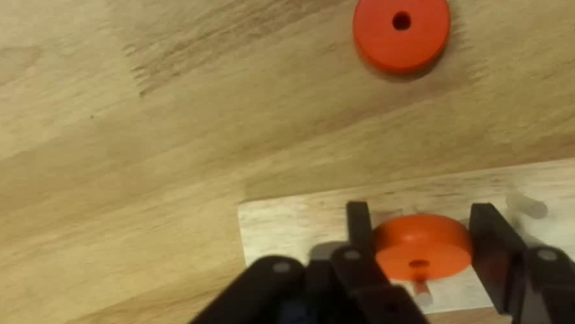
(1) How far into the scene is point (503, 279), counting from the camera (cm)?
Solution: Looks like 13.0 cm.
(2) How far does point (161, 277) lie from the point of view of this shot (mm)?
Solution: Around 210 mm.
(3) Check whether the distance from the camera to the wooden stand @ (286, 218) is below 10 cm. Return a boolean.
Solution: false
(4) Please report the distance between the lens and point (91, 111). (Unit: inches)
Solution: Depth: 8.3 in.
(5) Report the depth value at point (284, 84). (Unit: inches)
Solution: Point (284, 84) sits about 7.8 in away.
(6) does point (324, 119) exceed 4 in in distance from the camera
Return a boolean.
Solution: true
